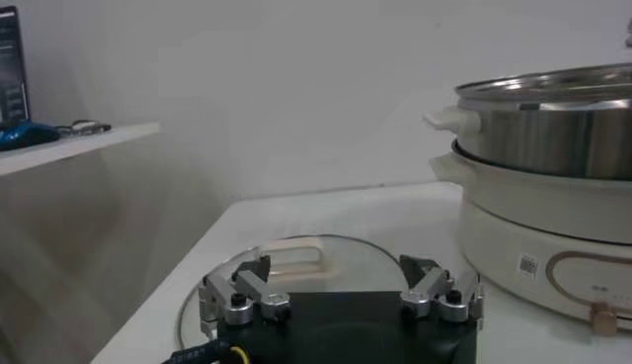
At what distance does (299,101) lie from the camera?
27.71 inches

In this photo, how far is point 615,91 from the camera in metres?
0.233

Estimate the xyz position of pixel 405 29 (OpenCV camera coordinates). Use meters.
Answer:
(0.172, -0.310, 0.643)

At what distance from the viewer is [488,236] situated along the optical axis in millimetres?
353

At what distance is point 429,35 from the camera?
642 mm

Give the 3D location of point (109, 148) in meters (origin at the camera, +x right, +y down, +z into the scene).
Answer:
(-0.507, -0.087, 0.776)

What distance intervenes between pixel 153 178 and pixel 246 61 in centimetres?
36.5

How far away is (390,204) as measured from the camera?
64.1 centimetres

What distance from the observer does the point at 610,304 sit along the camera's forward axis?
0.892ft

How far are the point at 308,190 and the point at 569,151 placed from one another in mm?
555

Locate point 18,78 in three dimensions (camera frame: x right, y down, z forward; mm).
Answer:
(-598, -211, 639)

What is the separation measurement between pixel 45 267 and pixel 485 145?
44.46 inches

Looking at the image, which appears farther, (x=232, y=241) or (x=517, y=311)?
(x=232, y=241)

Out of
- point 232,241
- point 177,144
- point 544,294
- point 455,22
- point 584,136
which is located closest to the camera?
point 584,136

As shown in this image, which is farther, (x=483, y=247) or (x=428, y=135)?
(x=428, y=135)

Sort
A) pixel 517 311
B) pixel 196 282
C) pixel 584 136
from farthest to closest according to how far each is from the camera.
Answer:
pixel 196 282, pixel 517 311, pixel 584 136

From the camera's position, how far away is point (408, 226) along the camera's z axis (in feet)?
1.788

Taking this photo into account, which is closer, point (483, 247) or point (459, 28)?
point (483, 247)

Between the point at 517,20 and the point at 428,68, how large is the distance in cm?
18.4

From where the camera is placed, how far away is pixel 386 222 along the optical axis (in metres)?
0.567

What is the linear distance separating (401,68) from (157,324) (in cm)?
61.2

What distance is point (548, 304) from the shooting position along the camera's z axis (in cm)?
30.6

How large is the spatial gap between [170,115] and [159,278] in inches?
17.55
